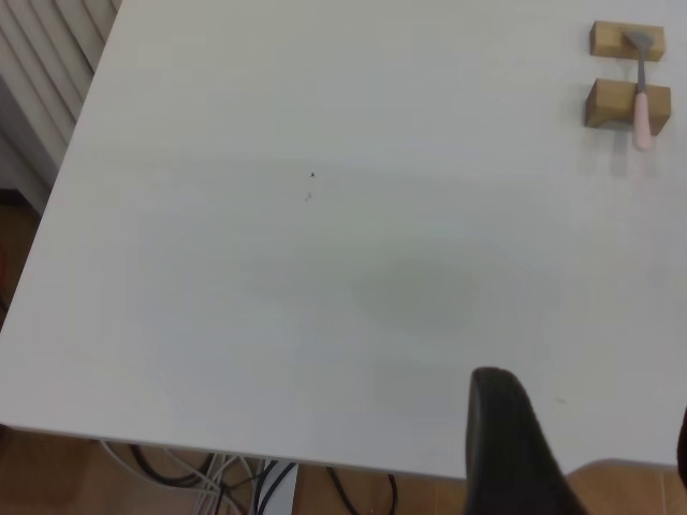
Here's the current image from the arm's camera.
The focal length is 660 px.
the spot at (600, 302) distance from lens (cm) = 49.6
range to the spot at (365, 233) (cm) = 52.9
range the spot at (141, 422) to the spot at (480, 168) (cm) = 33.1
